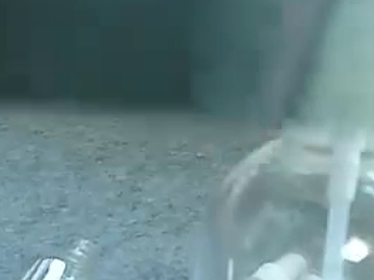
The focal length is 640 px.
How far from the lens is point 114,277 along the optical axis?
0.337 metres

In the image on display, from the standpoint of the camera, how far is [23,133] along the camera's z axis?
505mm

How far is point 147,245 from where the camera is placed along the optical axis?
1.180 ft

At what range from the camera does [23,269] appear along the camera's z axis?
13.86 inches

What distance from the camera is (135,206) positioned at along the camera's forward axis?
397 millimetres

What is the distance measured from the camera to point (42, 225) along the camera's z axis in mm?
388

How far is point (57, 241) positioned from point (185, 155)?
11.7 cm

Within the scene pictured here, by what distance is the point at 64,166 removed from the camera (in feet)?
1.482

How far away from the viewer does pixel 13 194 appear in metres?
0.425

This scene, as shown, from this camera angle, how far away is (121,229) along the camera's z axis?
377 millimetres

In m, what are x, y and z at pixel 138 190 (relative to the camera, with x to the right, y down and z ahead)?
(-0.031, 0.033, 0.415)

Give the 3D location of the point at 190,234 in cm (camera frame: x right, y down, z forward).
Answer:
(0.1, 5.4, 36.4)

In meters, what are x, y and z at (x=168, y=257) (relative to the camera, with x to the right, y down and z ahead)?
(-0.010, 0.064, 0.348)
